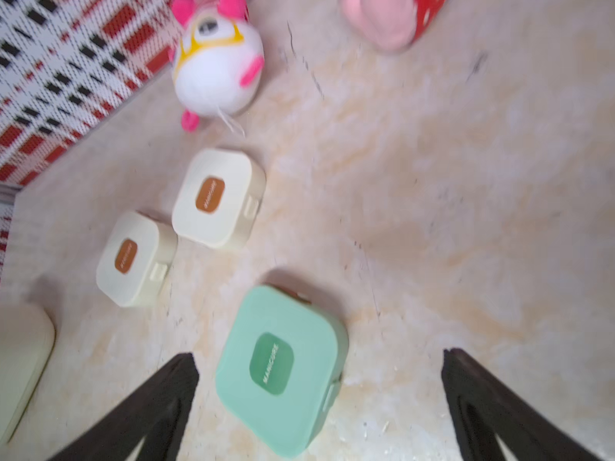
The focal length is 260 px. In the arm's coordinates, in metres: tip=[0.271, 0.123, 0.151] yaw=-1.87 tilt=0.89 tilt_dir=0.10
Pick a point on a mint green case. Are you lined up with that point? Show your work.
Mint green case: at (281, 362)
Spot straight below the gripper: (388, 347)
Gap right in the image ≈ -0.087 m
Gap up in the image ≈ -0.012 m
Image right, in the arm's axes = (cos(yaw), sin(yaw)) = (cos(-1.87), sin(-1.87)) = (-0.295, -0.956)
Image up, in the arm's axes = (-sin(yaw), cos(yaw)) = (0.956, -0.295)
Move = gap right × image right + gap up × image up = -0.087 × (-0.295, -0.956) + (-0.012) × (0.956, -0.295) = (0.014, 0.087) m
New position = tip + move = (0.271, 0.123) + (0.014, 0.087) = (0.285, 0.210) m
Length of the move = √(0.014² + 0.087²) = 0.088 m
Lined up (within 0.02 m)? 0.088 ≥ 0.02, so no
